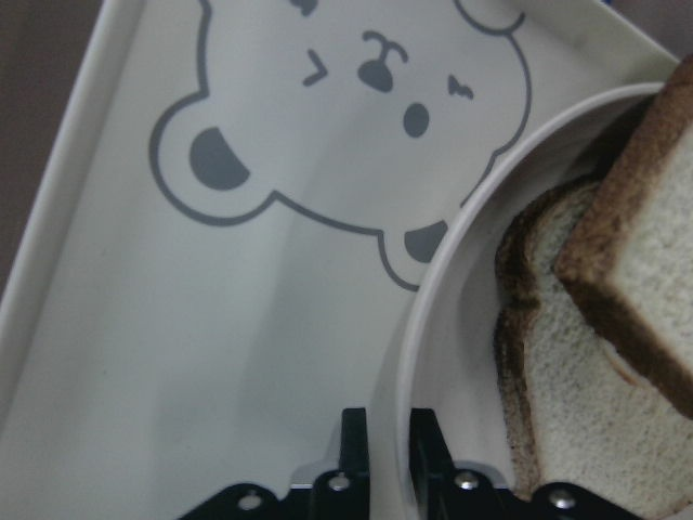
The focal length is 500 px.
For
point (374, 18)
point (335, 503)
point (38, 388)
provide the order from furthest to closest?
1. point (374, 18)
2. point (38, 388)
3. point (335, 503)

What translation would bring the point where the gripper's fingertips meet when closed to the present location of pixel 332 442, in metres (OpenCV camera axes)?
(-0.018, 0.001, 0.003)

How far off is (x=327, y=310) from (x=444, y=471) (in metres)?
0.059

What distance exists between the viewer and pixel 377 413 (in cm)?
16.8

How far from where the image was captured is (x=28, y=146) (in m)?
0.123

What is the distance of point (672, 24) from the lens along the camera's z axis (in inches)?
7.99

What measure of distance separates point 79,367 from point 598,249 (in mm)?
148

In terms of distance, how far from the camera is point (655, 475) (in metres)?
0.196

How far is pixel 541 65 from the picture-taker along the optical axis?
179mm

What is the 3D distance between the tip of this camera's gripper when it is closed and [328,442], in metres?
0.019

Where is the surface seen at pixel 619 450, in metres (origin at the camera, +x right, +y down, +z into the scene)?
(0.103, 0.071, 0.190)

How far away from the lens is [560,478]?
18.0 centimetres

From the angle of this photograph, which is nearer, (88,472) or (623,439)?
(88,472)

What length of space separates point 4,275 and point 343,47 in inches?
4.36

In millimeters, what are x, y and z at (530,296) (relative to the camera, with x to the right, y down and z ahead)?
(60, 11, 168)

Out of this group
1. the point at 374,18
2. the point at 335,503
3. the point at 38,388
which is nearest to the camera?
the point at 335,503

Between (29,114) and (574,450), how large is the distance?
0.201 meters

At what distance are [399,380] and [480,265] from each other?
47mm

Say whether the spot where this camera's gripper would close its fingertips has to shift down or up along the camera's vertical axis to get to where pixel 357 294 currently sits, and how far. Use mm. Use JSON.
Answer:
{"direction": "up", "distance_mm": 47}

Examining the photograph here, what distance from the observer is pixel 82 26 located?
0.409 ft

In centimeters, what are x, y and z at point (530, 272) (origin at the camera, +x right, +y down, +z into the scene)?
(6.0, 0.3, 16.5)

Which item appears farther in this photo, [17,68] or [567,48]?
[567,48]

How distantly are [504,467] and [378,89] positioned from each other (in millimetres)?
138

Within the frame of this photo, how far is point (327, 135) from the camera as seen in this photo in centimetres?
15.1

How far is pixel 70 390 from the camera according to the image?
131 mm

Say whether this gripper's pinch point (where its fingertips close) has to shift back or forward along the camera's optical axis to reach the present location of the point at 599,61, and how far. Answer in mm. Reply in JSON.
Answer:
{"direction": "forward", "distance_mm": 26}

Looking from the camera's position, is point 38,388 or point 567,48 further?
point 567,48
